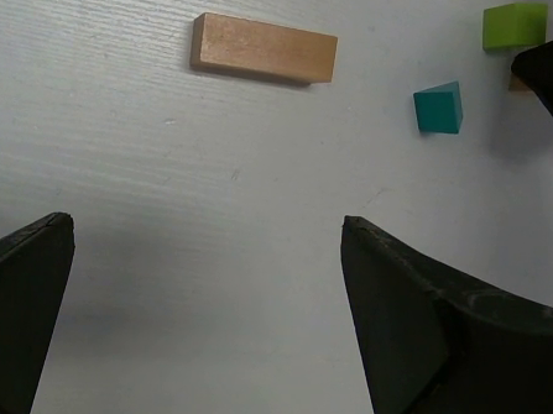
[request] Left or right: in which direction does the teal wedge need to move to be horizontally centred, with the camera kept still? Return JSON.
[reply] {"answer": "left"}
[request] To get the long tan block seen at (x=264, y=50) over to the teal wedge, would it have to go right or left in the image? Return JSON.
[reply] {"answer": "right"}
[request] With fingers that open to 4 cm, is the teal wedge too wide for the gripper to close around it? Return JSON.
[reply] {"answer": false}
